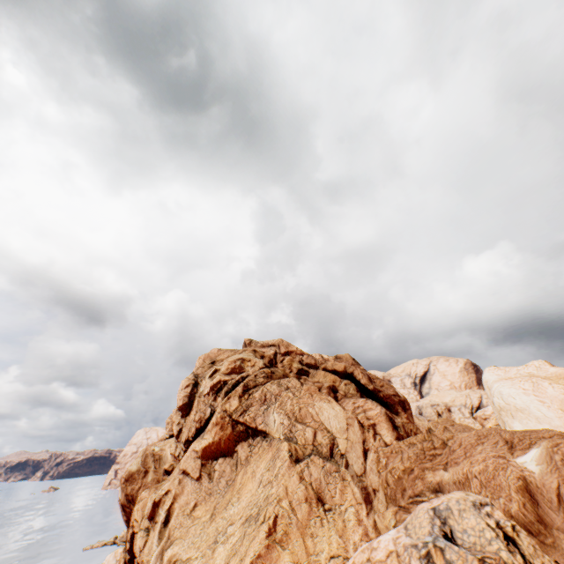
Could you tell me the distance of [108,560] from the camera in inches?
1764

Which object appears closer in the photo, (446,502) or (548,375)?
(446,502)

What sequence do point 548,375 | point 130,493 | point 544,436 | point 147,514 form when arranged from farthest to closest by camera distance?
1. point 130,493
2. point 548,375
3. point 147,514
4. point 544,436

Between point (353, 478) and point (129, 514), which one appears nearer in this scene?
point (353, 478)

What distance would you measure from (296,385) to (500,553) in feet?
64.1

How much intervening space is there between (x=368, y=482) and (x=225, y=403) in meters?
14.8

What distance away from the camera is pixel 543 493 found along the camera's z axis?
1638cm

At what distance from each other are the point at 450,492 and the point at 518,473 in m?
4.63

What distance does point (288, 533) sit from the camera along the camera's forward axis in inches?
778

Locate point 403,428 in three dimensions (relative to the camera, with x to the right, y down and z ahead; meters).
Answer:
(13.71, 16.60, 31.91)

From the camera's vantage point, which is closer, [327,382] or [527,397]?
[527,397]

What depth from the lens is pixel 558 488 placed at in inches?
634

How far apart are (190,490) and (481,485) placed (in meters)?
22.1

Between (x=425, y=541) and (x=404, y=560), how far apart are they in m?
1.50

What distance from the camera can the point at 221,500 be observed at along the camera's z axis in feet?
76.5

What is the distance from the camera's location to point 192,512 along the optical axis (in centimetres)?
2289

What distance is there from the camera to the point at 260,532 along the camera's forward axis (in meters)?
19.5

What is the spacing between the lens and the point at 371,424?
30344 mm

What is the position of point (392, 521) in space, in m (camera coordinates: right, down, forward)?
(7.87, 17.02, 20.06)

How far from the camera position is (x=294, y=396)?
1180 inches

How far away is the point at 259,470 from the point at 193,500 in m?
5.98

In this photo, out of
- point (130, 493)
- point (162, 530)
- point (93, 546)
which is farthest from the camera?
point (93, 546)

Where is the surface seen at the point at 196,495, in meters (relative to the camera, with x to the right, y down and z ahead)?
(-7.27, 18.09, 23.88)
